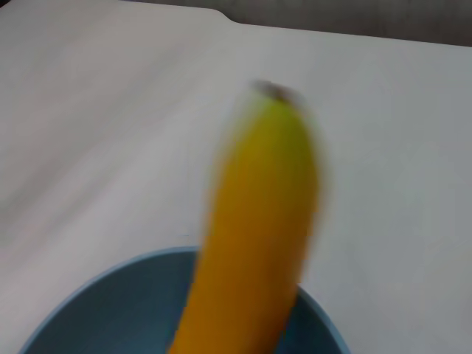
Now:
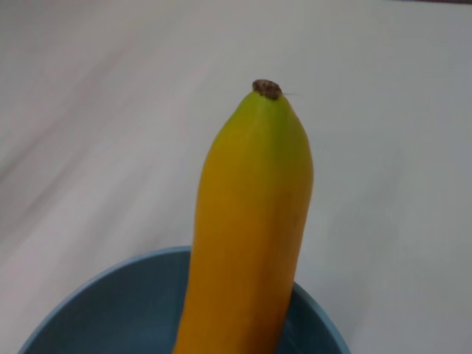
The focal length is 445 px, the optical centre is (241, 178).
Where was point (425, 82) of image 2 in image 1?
[368, 113]
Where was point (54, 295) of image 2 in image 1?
[23, 290]
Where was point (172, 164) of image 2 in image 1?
[141, 176]
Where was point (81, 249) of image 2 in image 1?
[51, 250]
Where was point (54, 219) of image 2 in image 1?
[28, 222]
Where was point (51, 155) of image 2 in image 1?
[29, 165]
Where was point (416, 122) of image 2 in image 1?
[357, 147]
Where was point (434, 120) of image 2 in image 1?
[372, 145]
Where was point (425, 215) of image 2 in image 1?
[356, 226]
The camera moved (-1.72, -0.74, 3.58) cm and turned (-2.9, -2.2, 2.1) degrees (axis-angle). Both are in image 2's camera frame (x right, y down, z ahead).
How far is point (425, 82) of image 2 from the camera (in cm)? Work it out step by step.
Same point in image 1: (368, 113)
Lens distortion: small
Corrected for the turn = (368, 113) rotated by (2.9, 2.2, -2.1) degrees = (385, 84)
Parallax in x = 385 − 425 = -40 px
Pixels from centre = 385 − 241 = 144 px
Depth = (focal length × move right − pixels from centre × move ahead) / parallax = (445 × (-1.72) − 144 × 3.58) / (-40) = (-765.4 − 515.52) / (-40) = -1280.92 / (-40) = 32.0 cm
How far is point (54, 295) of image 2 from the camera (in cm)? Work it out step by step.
Same point in image 1: (23, 290)
Lens distortion: small
Corrected for the turn = (23, 290) rotated by (2.9, 2.2, -2.1) degrees = (50, 272)
Parallax in y = 272 − 295 = -23 px
Pixels from centre = 272 − 178 = 94 px
Depth = (focal length × move down − pixels from centre × move ahead) / parallax = (445 × (-0.74) − 94 × 3.58) / (-23) = (-329.3 − 336.52) / (-23) = -665.82 / (-23) = 28.9 cm
